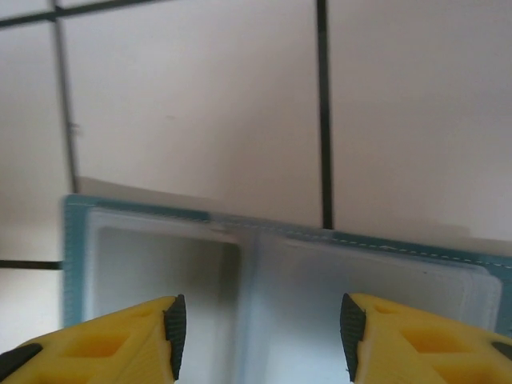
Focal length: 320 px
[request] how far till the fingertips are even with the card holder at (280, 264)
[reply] Measured along the approach axis, the fingertips are short of the card holder at (280, 264) by 0.016m.
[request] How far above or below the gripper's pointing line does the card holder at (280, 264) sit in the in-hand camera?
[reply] The up/down move of the end effector in its own frame that lines it up with the card holder at (280, 264) is 0.005m up.
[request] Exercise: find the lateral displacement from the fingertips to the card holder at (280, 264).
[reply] The left-right offset of the card holder at (280, 264) with respect to the end effector is 0.006m right.
